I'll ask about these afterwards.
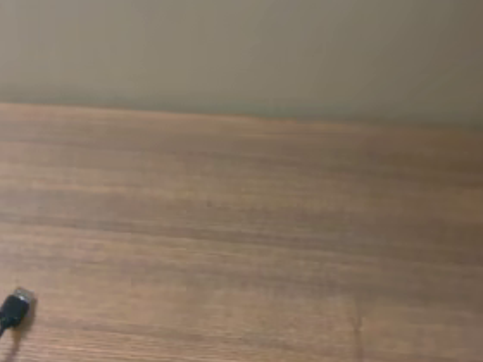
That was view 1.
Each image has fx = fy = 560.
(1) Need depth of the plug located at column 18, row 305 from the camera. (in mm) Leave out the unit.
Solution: 352
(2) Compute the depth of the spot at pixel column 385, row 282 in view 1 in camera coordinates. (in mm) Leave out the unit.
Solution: 402
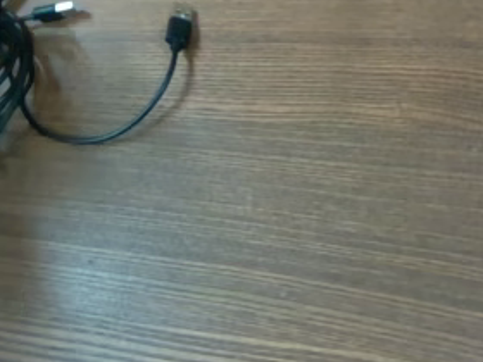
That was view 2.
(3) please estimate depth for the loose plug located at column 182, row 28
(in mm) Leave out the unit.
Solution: 342
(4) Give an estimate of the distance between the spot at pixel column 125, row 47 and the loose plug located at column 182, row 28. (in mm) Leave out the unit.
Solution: 43
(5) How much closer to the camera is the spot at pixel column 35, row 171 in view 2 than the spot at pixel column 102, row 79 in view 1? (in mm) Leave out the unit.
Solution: 292
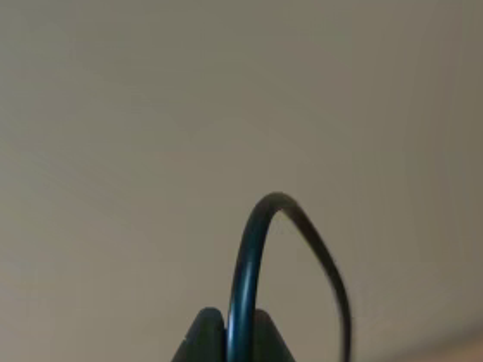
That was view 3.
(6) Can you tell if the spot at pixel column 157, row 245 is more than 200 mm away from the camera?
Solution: Yes.
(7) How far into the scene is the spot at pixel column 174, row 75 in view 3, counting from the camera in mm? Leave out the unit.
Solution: 458
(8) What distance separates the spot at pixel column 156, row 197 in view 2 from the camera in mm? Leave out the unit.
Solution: 325
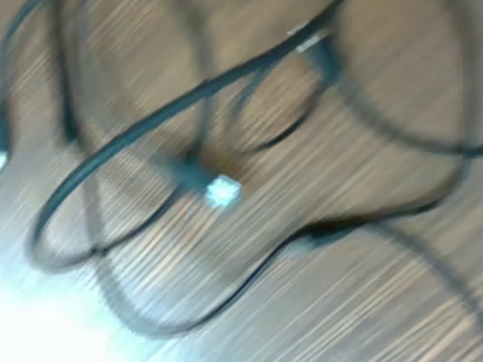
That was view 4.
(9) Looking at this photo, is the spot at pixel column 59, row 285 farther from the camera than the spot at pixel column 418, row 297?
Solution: Yes.
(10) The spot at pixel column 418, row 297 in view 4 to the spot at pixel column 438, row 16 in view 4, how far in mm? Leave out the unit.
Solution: 140
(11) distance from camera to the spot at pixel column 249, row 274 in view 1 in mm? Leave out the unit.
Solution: 403
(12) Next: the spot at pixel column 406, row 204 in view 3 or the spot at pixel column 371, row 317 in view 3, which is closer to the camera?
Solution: spot at pixel column 406, row 204 in view 3
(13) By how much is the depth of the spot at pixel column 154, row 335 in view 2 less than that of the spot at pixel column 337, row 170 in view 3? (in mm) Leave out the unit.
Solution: 216
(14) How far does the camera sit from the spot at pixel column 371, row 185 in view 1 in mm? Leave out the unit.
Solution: 519
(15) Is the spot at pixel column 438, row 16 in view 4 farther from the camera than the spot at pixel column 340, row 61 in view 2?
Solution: No.
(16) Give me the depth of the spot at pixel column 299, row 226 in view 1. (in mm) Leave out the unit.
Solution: 456
